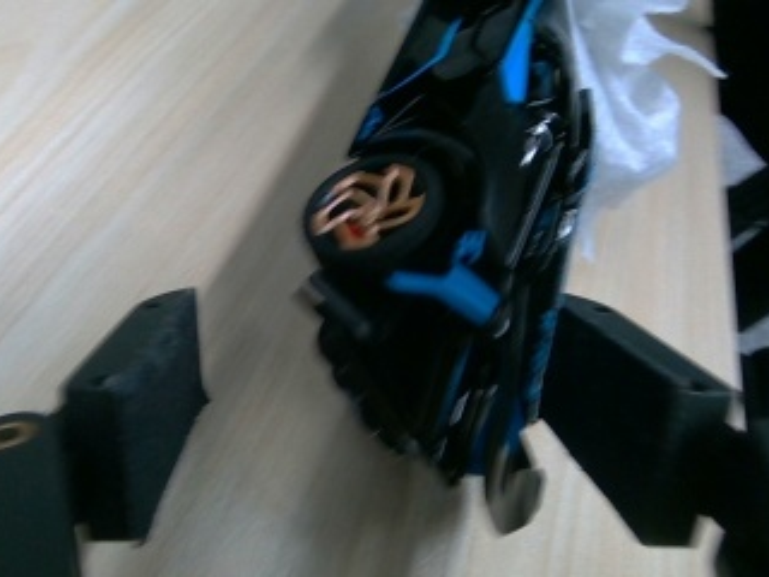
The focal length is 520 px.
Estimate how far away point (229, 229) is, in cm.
13.5
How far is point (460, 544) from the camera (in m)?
0.115
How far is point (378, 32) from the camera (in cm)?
19.3
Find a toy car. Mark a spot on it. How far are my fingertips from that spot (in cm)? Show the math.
Where the fingertips would meet: at (366, 323), depth: about 11.4 cm
Toy car: at (440, 222), depth: about 8.0 cm
Forward = object depth - fingertip depth = 8.0 - 11.4 = -3.4 cm
Right of the fingertips: about 0.9 cm
Down from the fingertips: about -1.8 cm
Total distance = sqrt(forward^2 + right^2 + down^2) = sqrt((-3.4)^2 + 0.9^2 + (-1.8)^2) = 4.0 cm
